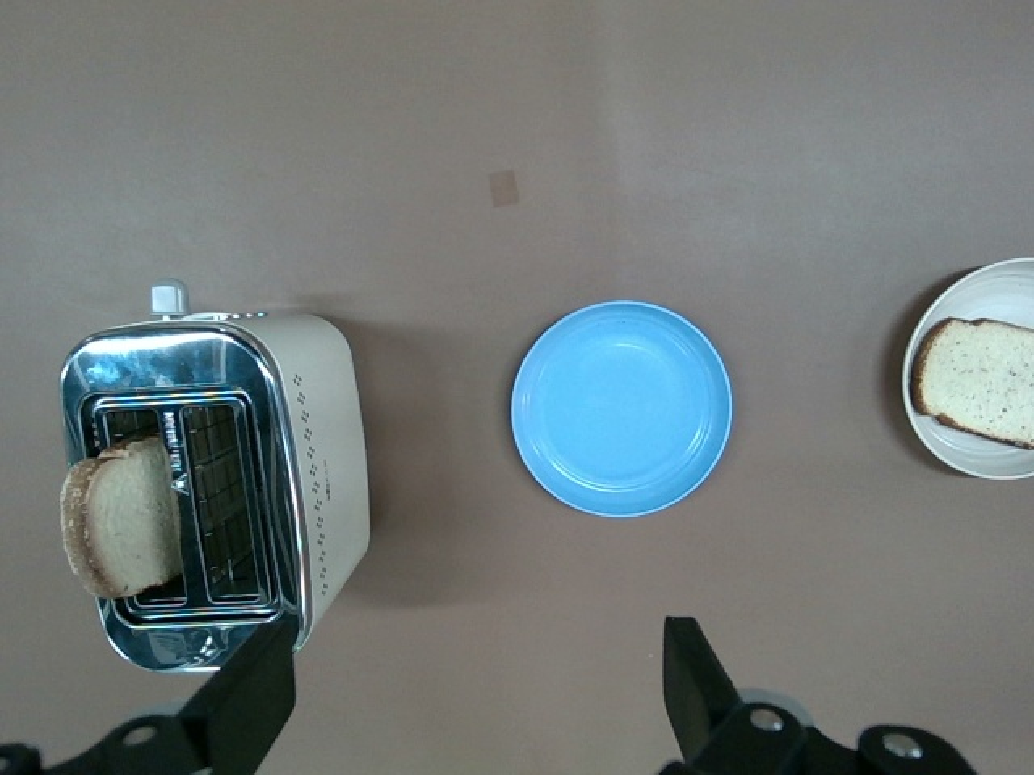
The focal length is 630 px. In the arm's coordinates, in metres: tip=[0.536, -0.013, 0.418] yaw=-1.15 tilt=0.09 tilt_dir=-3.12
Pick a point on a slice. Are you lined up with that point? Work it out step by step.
Slice: pixel (120, 515)
Going straight down, the gripper lands at: (527, 384)
Offset right in the picture ≈ -0.256 m
Offset up in the picture ≈ -0.051 m
Picture right, in the arm's axes = (cos(yaw), sin(yaw)) = (cos(-1.15), sin(-1.15)) = (0.408, -0.913)
Picture up, in the arm's axes = (-sin(yaw), cos(yaw)) = (0.913, 0.408)
Move = offset right × picture right + offset up × picture up = -0.256 × (0.408, -0.913) + (-0.051) × (0.913, 0.408) = (-0.151, 0.213) m
Target = tip + move = (0.536, -0.013) + (-0.151, 0.213) = (0.385, 0.200) m
Length of the move = √((-0.151)² + 0.213²) = 0.261 m
Lined up (within 0.02 m)? 0.261 ≥ 0.02, so no
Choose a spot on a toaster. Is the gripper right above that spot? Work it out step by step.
Toaster: pixel (249, 394)
Going straight down, the gripper lands at: (527, 384)
Offset right in the picture ≈ -0.176 m
Offset up in the picture ≈ 0.022 m
Picture right, in the arm's axes = (cos(yaw), sin(yaw)) = (cos(-1.15), sin(-1.15)) = (0.408, -0.913)
Picture up, in the arm's axes = (-sin(yaw), cos(yaw)) = (0.913, 0.408)
Move = offset right × picture right + offset up × picture up = -0.176 × (0.408, -0.913) + 0.022 × (0.913, 0.408) = (-0.052, 0.170) m
Target = tip + move = (0.536, -0.013) + (-0.052, 0.170) = (0.484, 0.157) m
Length of the move = √((-0.052)² + 0.170²) = 0.178 m
Lined up (within 0.02 m)? 0.178 ≥ 0.02, so no
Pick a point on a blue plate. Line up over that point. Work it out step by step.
Blue plate: pixel (622, 394)
Going straight down, the gripper lands at: (527, 384)
Offset right in the picture ≈ 0.087 m
Offset up in the picture ≈ -0.013 m
Picture right, in the arm's axes = (cos(yaw), sin(yaw)) = (cos(-1.15), sin(-1.15)) = (0.408, -0.913)
Picture up, in the arm's axes = (-sin(yaw), cos(yaw)) = (0.913, 0.408)
Move = offset right × picture right + offset up × picture up = 0.087 × (0.408, -0.913) + (-0.013) × (0.913, 0.408) = (0.024, -0.085) m
Target = tip + move = (0.536, -0.013) + (0.024, -0.085) = (0.560, -0.098) m
Length of the move = √(0.024² + (-0.085)²) = 0.088 m
Already lined up (within 0.02 m)? 0.088 ≥ 0.02, so no
